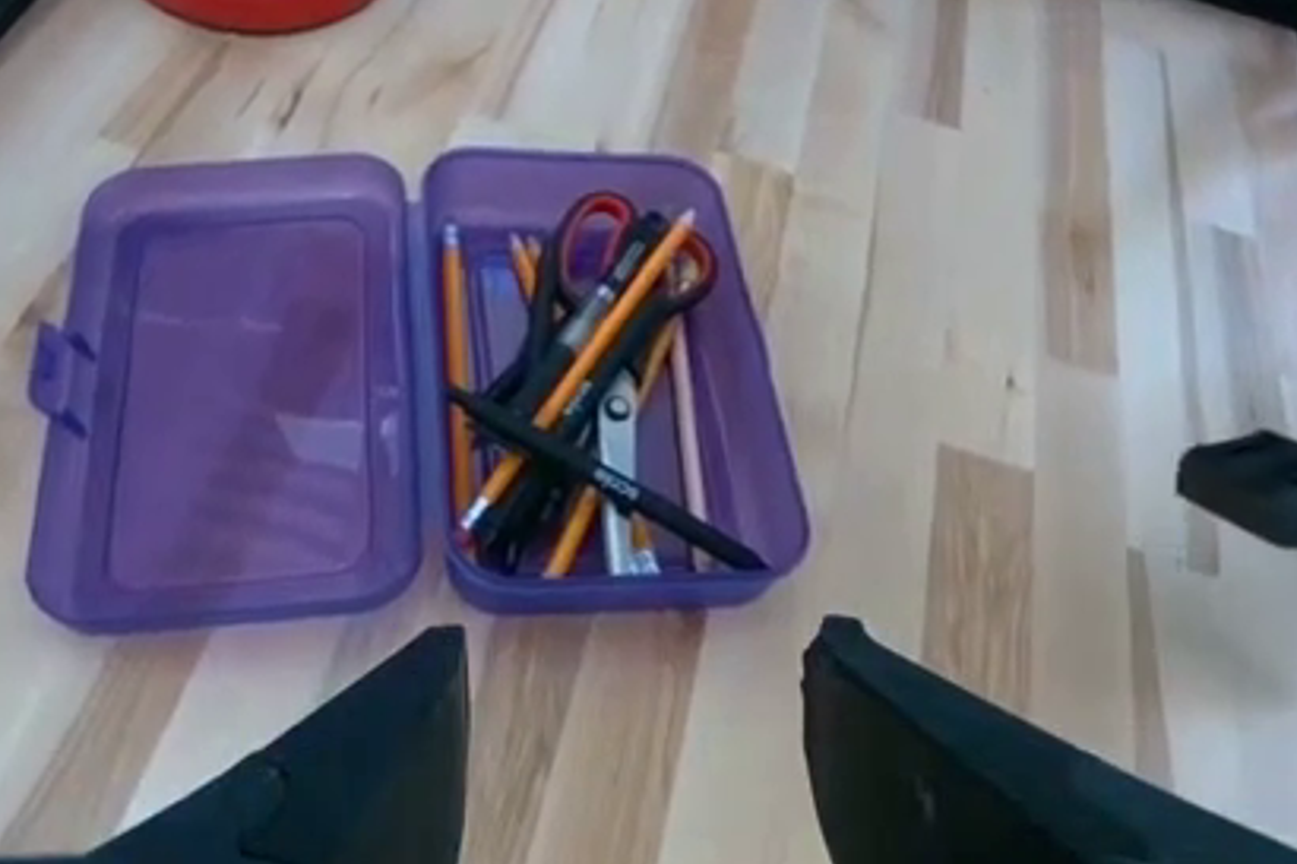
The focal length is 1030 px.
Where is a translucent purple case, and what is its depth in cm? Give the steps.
Location: (238, 359)
Edges: (34, 402), (767, 370)
Size in pixels = sqrt((767 - 34)**2 + (402 - 370)**2) = 734 px
Actual size ~ 29.1 cm
Depth = focal length * actual size / size in pixels = 1030 * 29.1 / 734 = 40.8 cm
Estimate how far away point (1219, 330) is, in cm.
53.5
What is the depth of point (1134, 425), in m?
0.491
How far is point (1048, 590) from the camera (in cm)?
43.5
